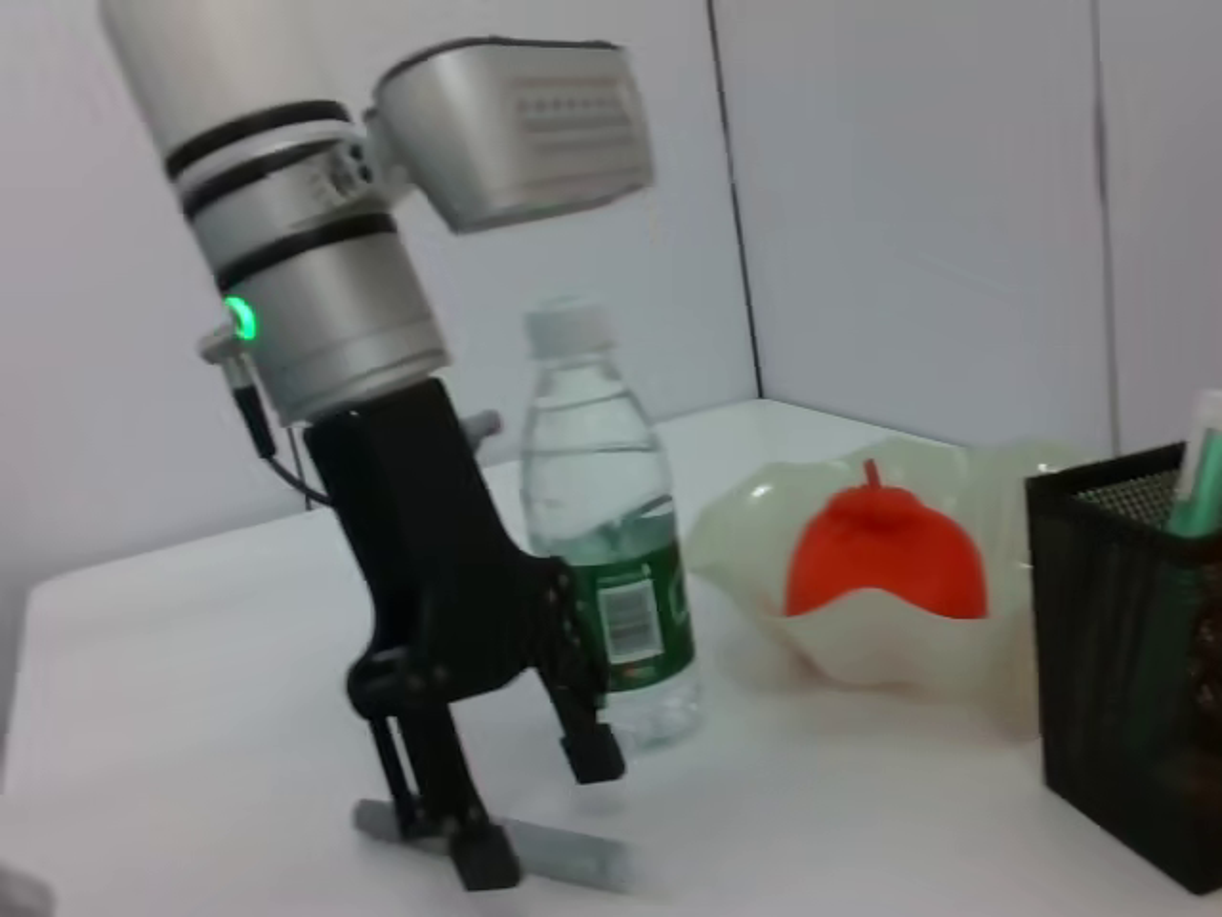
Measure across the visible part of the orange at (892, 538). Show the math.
Real size ≈ 7.2 cm
Edges: (799, 537), (971, 539)
Apparent size = √((971 − 799)² + (539 − 537)²) = 172 px
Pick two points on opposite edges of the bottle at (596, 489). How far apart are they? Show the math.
Real size ≈ 17.2 cm
Edges: (570, 308), (632, 741)
Apparent size = √((632 − 570)² + (741 − 308)²) = 437 px
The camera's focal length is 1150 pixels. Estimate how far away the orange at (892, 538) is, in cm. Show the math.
Distance = focal length × real size ÷ apparent size = 1150 × 7.2 ÷ 172 = 48.1 cm
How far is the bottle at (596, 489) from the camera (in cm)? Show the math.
Distance = focal length × real size ÷ apparent size = 1150 × 17.2 ÷ 437 = 45.3 cm
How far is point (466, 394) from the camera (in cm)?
94.3
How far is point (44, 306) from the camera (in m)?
0.811
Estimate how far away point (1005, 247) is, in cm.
71.6
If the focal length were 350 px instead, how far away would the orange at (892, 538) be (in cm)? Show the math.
Distance = focal length × real size ÷ apparent size = 350 × 7.2 ÷ 172 = 14.7 cm
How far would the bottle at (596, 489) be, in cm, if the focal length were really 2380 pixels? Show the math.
Distance = focal length × real size ÷ apparent size = 2380 × 17.2 ÷ 437 = 93.7 cm
